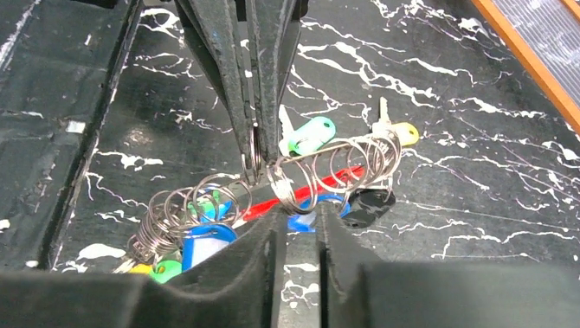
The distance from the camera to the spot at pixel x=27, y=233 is 0.234 meters.
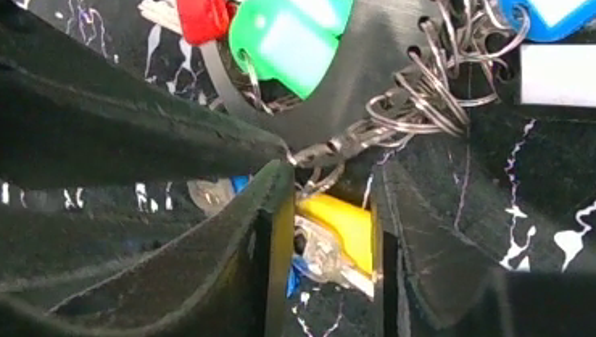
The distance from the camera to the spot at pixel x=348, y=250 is 0.212 meters.
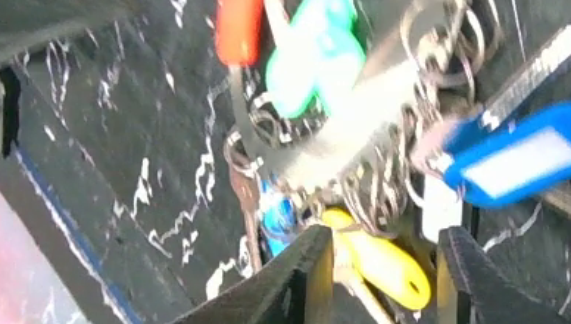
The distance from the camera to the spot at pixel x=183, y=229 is 0.316 meters.
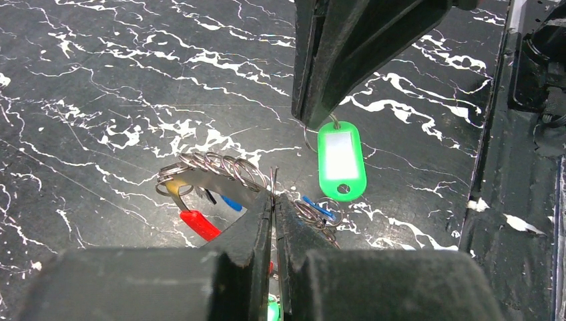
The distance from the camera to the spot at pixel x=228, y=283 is 0.042 meters.
